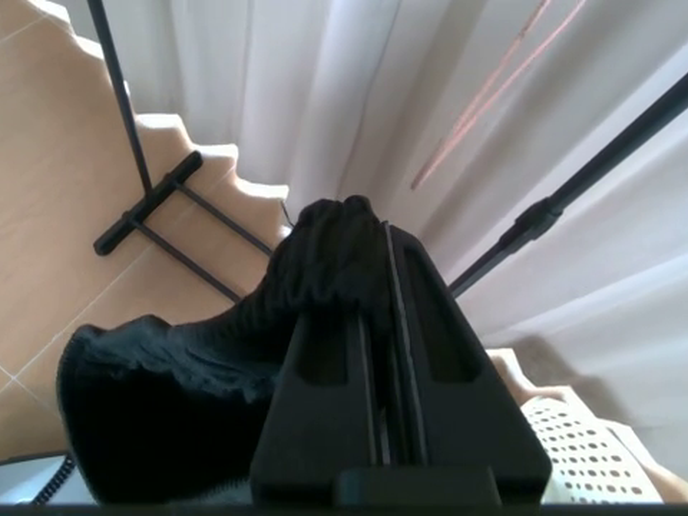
I want the one farther from the camera, point (x=675, y=244) or point (x=36, y=25).
Point (x=36, y=25)
Between point (x=69, y=263) and point (x=145, y=145), what's closest to the camera?
Point (x=69, y=263)
Tell me the distance between the camera and point (x=655, y=424).
116.8 cm
How far away does point (x=324, y=75) sit from the point where this was shot?
78.9 cm
